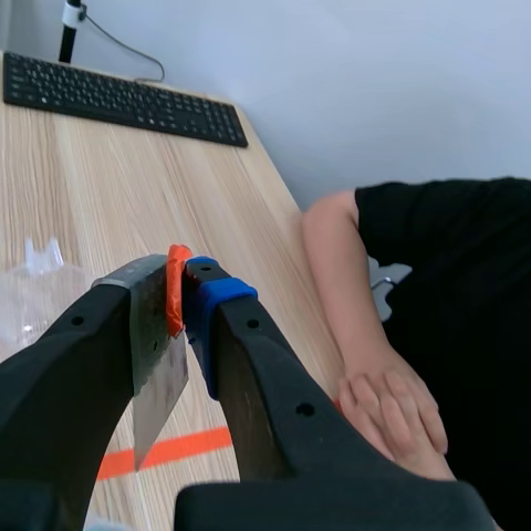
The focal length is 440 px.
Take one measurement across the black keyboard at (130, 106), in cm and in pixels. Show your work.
Physical span ≈ 40.6 cm
Endpoints: (4, 77), (243, 132)
Apparent span = √((243 − 4)² + (132 − 77)²) = 245 px
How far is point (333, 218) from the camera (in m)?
0.652
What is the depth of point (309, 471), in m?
0.055
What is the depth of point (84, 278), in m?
0.388
